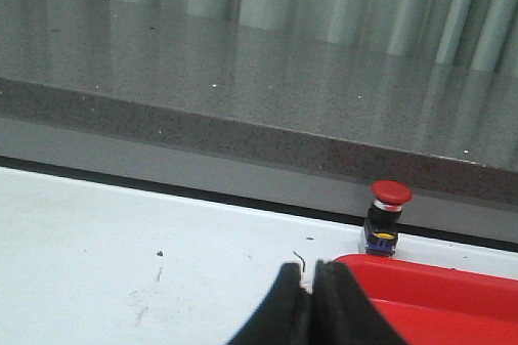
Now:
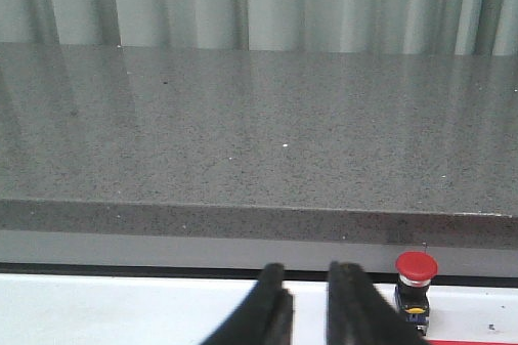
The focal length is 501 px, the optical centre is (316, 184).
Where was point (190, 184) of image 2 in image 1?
[172, 95]
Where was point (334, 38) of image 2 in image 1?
[323, 27]
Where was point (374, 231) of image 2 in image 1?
[351, 164]
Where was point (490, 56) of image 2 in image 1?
[468, 69]
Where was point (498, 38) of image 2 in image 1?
[476, 53]
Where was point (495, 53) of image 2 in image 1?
[473, 68]
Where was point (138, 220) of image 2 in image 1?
[112, 117]
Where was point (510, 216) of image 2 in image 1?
[483, 165]
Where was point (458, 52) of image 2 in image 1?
[438, 61]
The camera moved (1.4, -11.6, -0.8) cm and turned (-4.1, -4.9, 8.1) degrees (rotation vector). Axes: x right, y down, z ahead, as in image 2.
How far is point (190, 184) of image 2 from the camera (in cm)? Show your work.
In image 1: (172, 95)
Lens distortion: small
Corrected for the turn = (172, 95) rotated by (4.1, 4.9, -8.1) degrees = (202, 78)
Disparity in y = 78 - 184 = -106 px
Pixels from centre = 78 - 184 = -106 px
Depth = (focal length * move down - pixels from centre * move ahead) / disparity = (501 * (-11.6) - (-106) * (-0.8)) / (-106) = (-5811.6 - 84.8) / (-106) = -5896.4 / (-106) = 55.6 cm
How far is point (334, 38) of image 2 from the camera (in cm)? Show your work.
In image 1: (323, 27)
Lens distortion: small
Corrected for the turn = (323, 27) rotated by (4.1, 4.9, -8.1) degrees = (341, -16)
Disparity in y = -16 - 38 = -54 px
Pixels from centre = -16 - 184 = -200 px
Depth = (focal length * move down - pixels from centre * move ahead) / disparity = (501 * (-11.6) - (-200) * (-0.8)) / (-54) = (-5811.6 - 160) / (-54) = -5971.6 / (-54) = 110.6 cm
